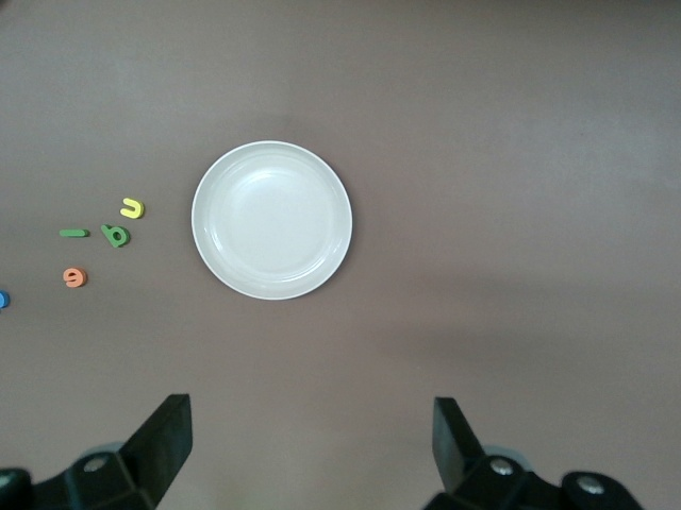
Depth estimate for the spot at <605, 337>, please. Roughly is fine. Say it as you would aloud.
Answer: five hundred seventy-four millimetres
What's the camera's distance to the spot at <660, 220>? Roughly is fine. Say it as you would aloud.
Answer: five hundred forty-five millimetres
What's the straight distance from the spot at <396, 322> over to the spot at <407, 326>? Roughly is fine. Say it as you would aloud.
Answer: sixteen millimetres
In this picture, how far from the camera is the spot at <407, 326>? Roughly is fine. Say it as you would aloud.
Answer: five hundred sixty-five millimetres
